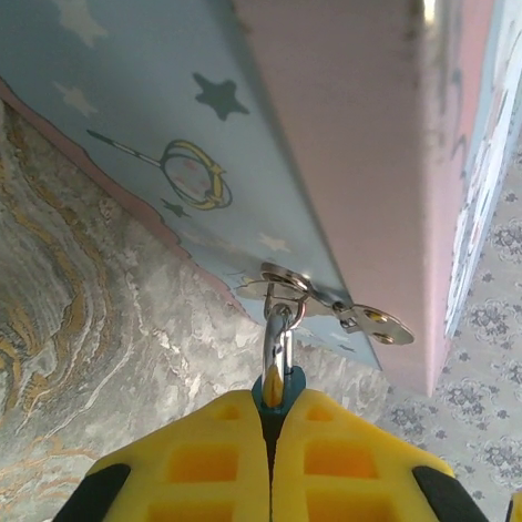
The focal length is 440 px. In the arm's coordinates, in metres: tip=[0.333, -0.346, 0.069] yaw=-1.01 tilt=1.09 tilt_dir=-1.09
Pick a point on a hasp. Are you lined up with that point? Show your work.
Hasp: pixel (316, 302)
Spot straight below the gripper: (97, 343)
Offset right in the picture ≈ 0.031 m
Offset up in the picture ≈ 0.010 m
Picture right, in the arm's axes = (cos(yaw), sin(yaw)) = (cos(-1.01), sin(-1.01)) = (0.532, -0.847)
Picture up, in the arm's axes = (-sin(yaw), cos(yaw)) = (0.847, 0.532)
Move = offset right * picture right + offset up * picture up = 0.031 * (0.532, -0.847) + 0.010 * (0.847, 0.532) = (0.025, -0.021) m
Goal = tip + move = (0.333, -0.346) + (0.025, -0.021) = (0.358, -0.367) m
Distance to move = sqrt(0.025^2 + (-0.021)^2) = 0.033 m
Lined up (within 0.02 m)? 0.033 >= 0.02, so no
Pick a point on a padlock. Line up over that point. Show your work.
Padlock: pixel (277, 372)
Spot straight below the gripper: (97, 343)
Offset right in the picture ≈ 0.002 m
Offset up in the picture ≈ 0.011 m (measured in the arm's xy plane; from this camera angle, the point appears below the landing spot)
Picture right, in the arm's axes = (cos(yaw), sin(yaw)) = (cos(-1.01), sin(-1.01)) = (0.532, -0.847)
Picture up, in the arm's axes = (-sin(yaw), cos(yaw)) = (0.847, 0.532)
Move = offset right * picture right + offset up * picture up = 0.002 * (0.532, -0.847) + 0.011 * (0.847, 0.532) = (0.010, 0.004) m
Goal = tip + move = (0.333, -0.346) + (0.010, 0.004) = (0.343, -0.342) m
Distance to move = sqrt(0.010^2 + 0.004^2) = 0.011 m
Lined up before the move (within 0.02 m)? 0.011 < 0.02, so yes
